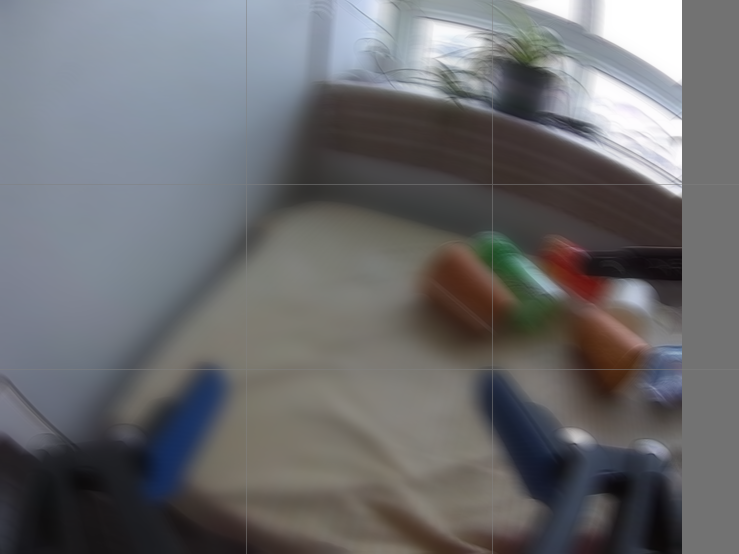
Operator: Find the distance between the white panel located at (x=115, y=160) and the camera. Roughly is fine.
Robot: 22 centimeters
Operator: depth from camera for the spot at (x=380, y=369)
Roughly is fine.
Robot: 26 centimeters
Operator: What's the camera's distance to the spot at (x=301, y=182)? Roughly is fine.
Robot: 59 centimeters
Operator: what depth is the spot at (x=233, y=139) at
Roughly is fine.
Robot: 38 centimeters
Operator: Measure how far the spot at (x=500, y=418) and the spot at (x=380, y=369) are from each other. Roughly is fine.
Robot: 18 centimeters
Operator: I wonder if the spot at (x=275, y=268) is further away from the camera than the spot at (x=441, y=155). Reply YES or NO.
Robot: NO
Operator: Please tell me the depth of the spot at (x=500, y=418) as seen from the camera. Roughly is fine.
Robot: 9 centimeters
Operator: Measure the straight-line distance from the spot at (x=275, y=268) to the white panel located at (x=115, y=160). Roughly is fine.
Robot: 22 centimeters
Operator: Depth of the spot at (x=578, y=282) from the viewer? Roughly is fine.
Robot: 30 centimeters
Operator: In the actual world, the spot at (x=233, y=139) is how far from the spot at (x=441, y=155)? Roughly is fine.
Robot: 34 centimeters
